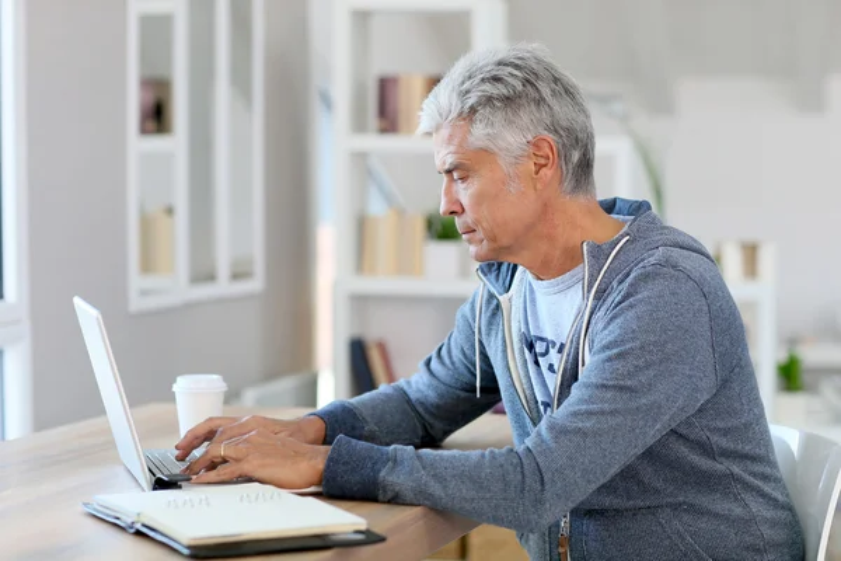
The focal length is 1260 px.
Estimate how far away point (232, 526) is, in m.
1.29
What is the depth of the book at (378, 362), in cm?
402.3
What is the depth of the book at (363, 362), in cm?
400.4
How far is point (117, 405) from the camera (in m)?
1.54
